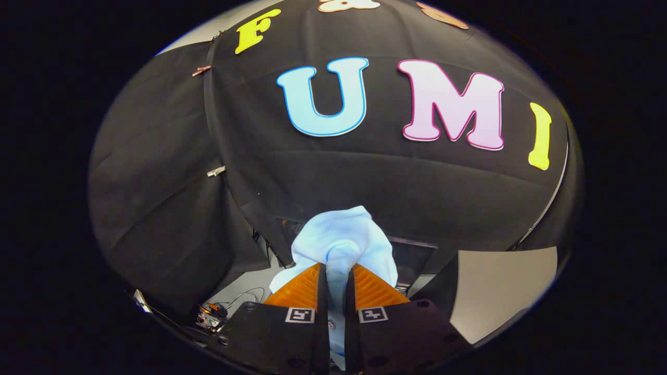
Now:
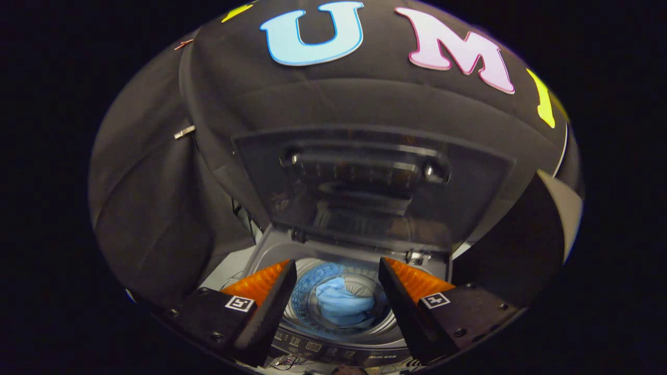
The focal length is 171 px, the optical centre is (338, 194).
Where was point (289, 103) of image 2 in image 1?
[308, 167]
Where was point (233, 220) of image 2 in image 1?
[252, 245]
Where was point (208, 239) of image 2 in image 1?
[228, 259]
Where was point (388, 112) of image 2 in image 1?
[383, 180]
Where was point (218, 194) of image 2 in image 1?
[242, 224]
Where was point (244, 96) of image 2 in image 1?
[270, 153]
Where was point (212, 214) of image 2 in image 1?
[235, 240]
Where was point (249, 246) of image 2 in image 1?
[264, 268]
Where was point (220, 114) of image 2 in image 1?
[249, 162]
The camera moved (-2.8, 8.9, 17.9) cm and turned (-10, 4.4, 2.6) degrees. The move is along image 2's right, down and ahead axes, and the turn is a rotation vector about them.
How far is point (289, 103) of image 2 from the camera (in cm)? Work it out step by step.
Same point in image 1: (308, 167)
Lens distortion: too large to triangulate
Depth by eye: about 43.7 cm
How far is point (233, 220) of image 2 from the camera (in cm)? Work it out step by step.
Same point in image 1: (252, 245)
Lens distortion: too large to triangulate
Depth by eye: about 95.9 cm
